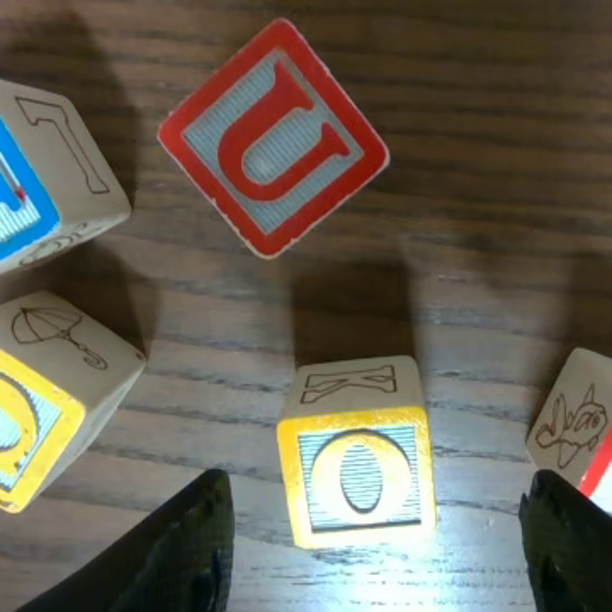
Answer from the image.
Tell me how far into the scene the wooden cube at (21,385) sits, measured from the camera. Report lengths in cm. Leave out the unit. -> 10.5
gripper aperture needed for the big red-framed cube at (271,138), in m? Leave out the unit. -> 0.029
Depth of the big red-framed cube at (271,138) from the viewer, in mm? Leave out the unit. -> 95
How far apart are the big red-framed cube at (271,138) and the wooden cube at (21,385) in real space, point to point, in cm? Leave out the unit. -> 6.7
